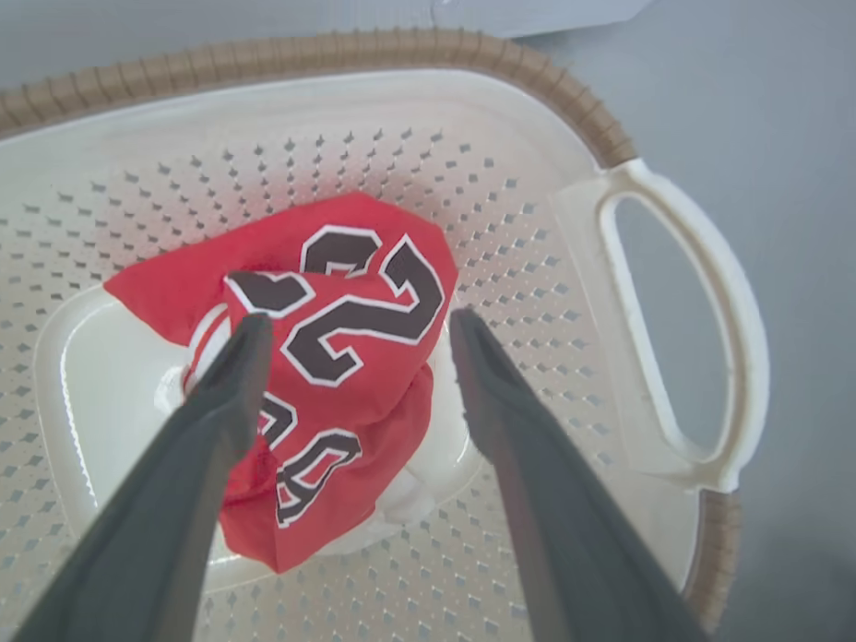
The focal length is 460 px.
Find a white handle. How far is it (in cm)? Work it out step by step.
Position in the image: (664, 454)
Edge pixels: (629, 162), (724, 492)
Size in the image = √((724 - 629)² + (492 - 162)²) = 343 px
Physical size ≈ 11.5 cm
Distance = focal length · physical size / size in the image = 460 · 11.5 / 343 = 15.4 cm
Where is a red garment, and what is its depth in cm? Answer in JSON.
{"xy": [352, 292], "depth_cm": 19.5}
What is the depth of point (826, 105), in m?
0.368
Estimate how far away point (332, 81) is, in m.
0.152
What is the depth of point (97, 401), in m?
0.263
